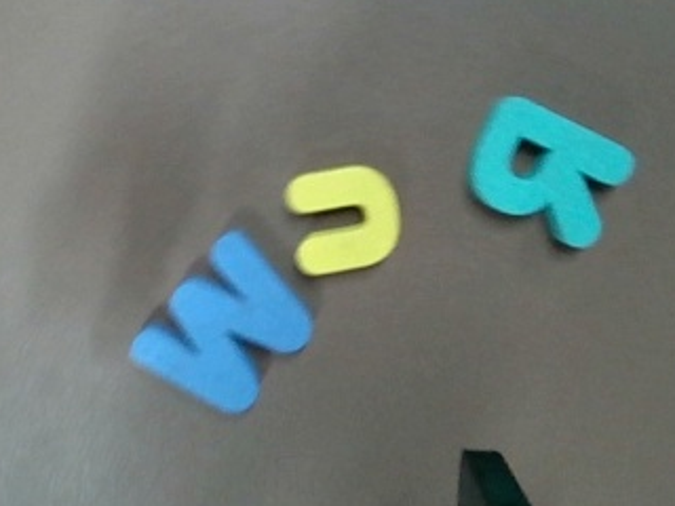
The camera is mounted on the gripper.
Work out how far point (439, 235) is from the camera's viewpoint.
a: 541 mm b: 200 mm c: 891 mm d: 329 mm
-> b
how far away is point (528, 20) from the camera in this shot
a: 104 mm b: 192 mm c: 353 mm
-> b
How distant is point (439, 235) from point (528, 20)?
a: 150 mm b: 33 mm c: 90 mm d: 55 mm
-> d
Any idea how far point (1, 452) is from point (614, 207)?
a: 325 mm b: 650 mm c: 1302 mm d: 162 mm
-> d
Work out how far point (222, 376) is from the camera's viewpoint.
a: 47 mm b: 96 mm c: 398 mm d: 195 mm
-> d
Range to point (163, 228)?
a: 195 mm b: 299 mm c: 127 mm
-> a
